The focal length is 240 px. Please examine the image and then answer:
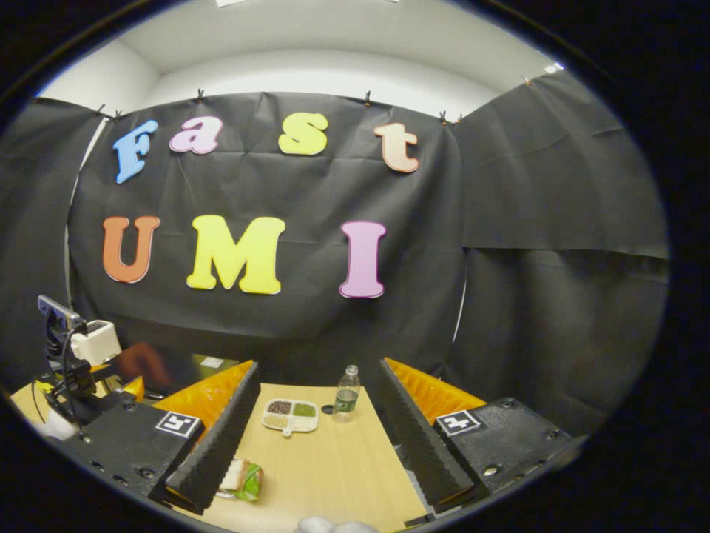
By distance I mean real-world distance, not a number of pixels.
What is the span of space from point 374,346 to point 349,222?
54.5cm

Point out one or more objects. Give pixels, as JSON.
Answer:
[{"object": "table", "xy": [326, 451]}]

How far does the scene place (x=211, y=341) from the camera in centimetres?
72.2

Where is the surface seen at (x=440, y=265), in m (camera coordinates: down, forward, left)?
(-0.006, 0.940, -0.355)

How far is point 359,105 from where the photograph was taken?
869mm

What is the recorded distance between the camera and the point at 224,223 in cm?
74.9

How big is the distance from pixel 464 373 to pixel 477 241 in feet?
1.979

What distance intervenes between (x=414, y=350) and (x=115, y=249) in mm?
1351

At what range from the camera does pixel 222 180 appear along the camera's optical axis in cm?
73.2

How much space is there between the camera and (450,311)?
3.119ft

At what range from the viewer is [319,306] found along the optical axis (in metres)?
0.837

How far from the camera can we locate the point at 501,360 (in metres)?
0.667

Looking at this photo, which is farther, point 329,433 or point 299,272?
point 299,272

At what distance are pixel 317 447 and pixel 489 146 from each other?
1.313 m

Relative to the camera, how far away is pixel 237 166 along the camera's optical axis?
74.8 centimetres

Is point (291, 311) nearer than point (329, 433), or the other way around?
point (329, 433)

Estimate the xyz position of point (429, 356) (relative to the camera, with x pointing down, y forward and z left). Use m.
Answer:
(0.437, 0.940, -0.340)

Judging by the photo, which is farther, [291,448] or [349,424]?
[349,424]
